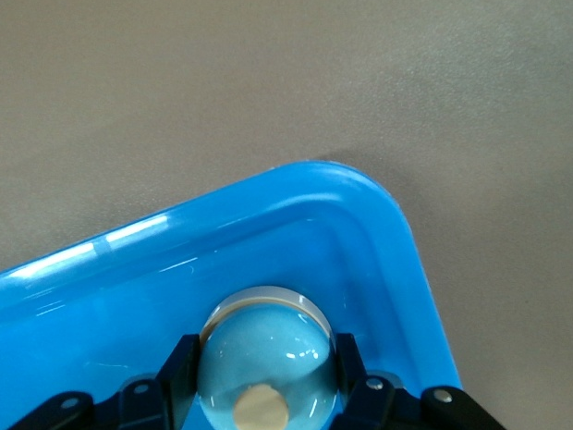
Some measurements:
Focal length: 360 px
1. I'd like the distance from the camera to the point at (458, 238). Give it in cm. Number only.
15.6
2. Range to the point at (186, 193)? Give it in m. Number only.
0.162
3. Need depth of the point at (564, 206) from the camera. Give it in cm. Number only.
15.0
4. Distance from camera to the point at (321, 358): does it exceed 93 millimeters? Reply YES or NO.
YES.
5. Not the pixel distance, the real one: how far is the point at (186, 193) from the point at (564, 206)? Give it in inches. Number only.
6.5
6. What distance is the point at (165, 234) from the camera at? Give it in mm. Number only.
129
